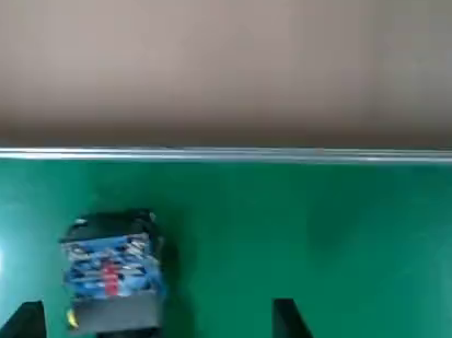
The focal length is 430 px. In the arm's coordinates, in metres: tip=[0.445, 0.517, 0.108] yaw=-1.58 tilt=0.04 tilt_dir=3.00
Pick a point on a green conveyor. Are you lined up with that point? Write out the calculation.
Green conveyor: pixel (380, 233)
Spot straight below the gripper: (163, 290)
Gap right in the image ~ 0.095 m
Gap up in the image ~ 0.015 m
Image right, in the arm's axes = (cos(yaw), sin(yaw)) = (cos(-1.58), sin(-1.58)) = (-0.009, -1.000)
Image up, in the arm's axes = (-sin(yaw), cos(yaw)) = (1.000, -0.009)
Move = gap right * image right + gap up * image up = 0.095 * (-0.009, -1.000) + 0.015 * (1.000, -0.009) = (0.014, -0.095) m
New position = tip + move = (0.445, 0.517) + (0.014, -0.095) = (0.459, 0.422) m
Length of the move = sqrt(0.014**2 + (-0.095)**2) = 0.096 m
Lined up (within 0.02 m)? 0.096 >= 0.02, so no
